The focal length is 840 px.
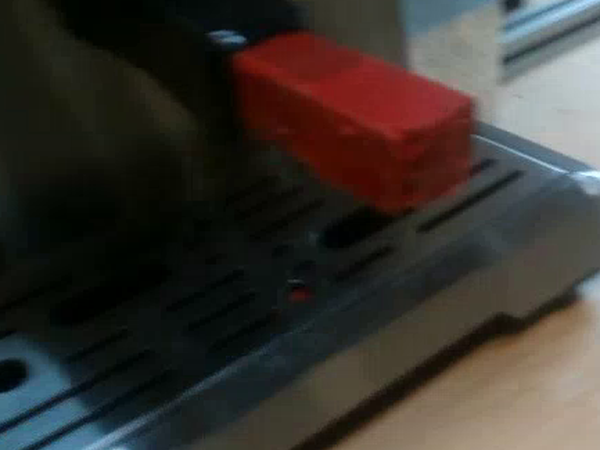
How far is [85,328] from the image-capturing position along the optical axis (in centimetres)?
31.2

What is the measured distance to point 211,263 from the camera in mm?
341

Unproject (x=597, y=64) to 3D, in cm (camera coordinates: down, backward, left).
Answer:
(-10.5, -57.9, -19.6)

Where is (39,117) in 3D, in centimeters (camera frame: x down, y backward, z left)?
(-4.3, -33.2, 10.3)

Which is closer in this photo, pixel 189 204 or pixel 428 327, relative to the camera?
pixel 428 327

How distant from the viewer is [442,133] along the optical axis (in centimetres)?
14.3

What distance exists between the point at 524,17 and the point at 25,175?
0.394m

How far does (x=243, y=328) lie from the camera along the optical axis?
306 mm

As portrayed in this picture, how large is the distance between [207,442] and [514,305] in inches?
5.95

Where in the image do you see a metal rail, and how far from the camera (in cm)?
[581, 4], 61.3 cm

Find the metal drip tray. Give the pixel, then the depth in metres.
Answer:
(221, 351), 0.297 metres

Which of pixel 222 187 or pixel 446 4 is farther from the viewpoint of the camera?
pixel 446 4

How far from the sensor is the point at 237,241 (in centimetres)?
35.3

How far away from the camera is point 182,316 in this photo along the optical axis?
0.314m

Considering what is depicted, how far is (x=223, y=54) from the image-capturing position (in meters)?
0.168

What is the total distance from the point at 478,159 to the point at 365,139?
25.6cm

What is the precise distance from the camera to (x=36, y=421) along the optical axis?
27.4 centimetres

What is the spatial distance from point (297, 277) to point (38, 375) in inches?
4.10
